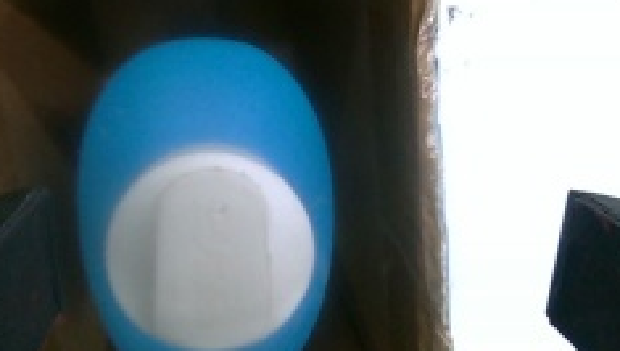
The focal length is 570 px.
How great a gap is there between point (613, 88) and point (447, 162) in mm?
97

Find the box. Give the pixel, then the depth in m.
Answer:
(404, 122), 0.134 m

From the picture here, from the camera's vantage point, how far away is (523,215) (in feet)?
1.070

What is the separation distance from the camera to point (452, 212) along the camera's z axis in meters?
0.319

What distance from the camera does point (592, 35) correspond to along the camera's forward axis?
1.030 feet

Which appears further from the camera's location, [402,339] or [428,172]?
[402,339]

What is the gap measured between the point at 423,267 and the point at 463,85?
0.192 metres

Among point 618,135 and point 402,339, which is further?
point 618,135

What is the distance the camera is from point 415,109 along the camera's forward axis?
12.7 centimetres

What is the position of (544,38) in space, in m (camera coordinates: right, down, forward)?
(0.120, -0.071, 0.309)

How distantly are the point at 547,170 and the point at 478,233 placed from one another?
0.163 feet

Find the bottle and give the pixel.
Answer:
(207, 215)

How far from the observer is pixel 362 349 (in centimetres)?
18.6

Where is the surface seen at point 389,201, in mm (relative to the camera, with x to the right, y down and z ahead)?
(20, 7, 151)

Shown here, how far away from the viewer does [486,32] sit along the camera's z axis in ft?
0.996

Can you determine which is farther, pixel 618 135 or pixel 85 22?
pixel 618 135

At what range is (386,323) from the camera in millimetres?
163

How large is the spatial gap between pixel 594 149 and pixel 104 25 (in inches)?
10.37

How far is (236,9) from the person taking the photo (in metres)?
0.266
